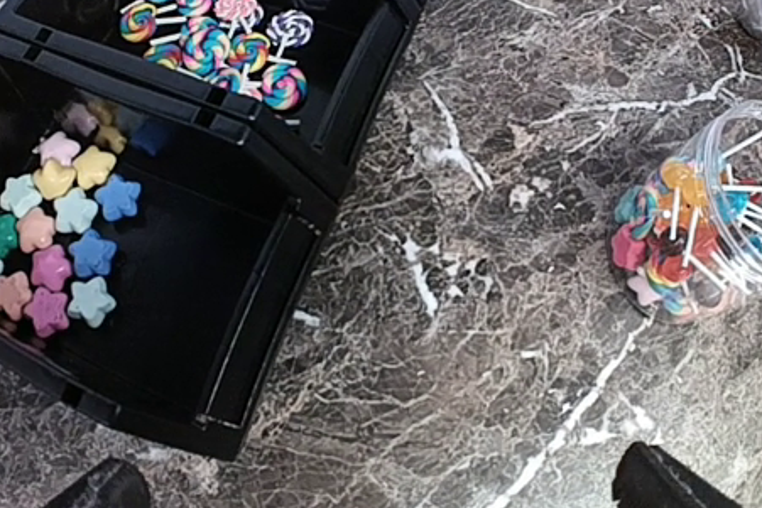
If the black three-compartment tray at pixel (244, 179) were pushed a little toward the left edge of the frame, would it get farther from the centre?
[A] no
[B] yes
B
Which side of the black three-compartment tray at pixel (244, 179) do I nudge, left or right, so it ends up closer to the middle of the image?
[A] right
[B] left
B
